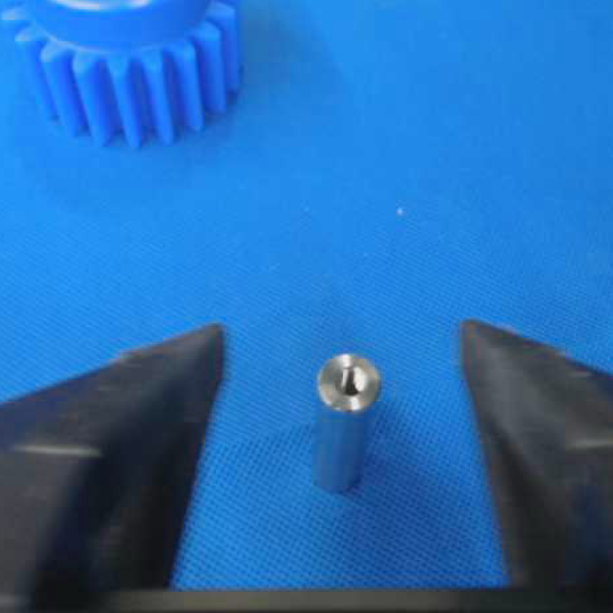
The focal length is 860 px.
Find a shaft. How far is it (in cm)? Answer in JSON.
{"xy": [344, 424], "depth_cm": 16.7}
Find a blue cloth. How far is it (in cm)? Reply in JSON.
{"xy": [565, 163], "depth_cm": 25.8}
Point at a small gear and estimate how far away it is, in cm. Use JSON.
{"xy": [130, 56], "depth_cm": 22.6}
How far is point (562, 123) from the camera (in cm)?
26.7
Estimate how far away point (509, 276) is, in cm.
23.5
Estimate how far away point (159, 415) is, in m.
0.122
